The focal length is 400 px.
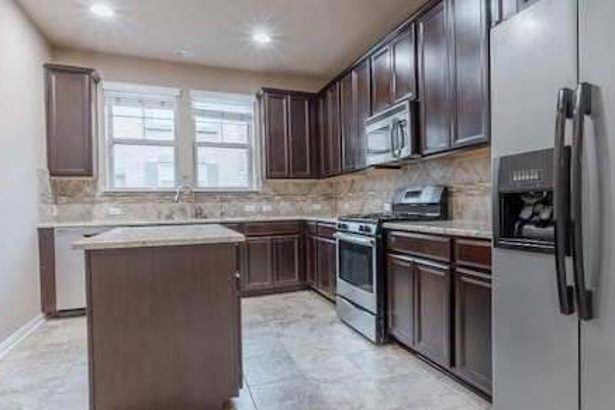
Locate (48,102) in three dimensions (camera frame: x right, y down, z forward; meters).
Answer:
(-2.51, -1.01, 4.40)

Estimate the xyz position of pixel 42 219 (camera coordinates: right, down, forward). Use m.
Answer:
(-2.50, 0.14, 4.29)

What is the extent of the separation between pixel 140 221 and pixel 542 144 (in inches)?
162

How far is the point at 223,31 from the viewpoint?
162 inches

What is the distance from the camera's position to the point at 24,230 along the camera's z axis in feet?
12.5

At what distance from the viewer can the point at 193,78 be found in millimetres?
5179

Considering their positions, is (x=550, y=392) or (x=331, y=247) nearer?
(x=550, y=392)

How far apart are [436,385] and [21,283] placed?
3.41 m

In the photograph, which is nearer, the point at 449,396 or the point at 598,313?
the point at 598,313

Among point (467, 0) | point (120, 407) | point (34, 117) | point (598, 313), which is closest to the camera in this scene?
point (598, 313)

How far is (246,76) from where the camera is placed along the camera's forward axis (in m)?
5.37

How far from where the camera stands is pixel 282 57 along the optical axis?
4802 millimetres

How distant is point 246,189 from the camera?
5.40 m

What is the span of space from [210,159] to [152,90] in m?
1.00

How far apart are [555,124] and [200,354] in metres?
1.88

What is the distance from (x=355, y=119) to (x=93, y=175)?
2.81 meters

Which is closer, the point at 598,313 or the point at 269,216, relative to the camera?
the point at 598,313

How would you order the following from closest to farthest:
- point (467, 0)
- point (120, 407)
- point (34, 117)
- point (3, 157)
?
point (120, 407), point (467, 0), point (3, 157), point (34, 117)

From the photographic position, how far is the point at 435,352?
2387 millimetres

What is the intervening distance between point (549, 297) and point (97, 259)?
191cm

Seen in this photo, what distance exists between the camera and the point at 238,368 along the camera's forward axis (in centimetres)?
217

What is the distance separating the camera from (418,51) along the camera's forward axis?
9.75 feet

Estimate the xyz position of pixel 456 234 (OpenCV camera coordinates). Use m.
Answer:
(0.84, 0.17, 2.16)
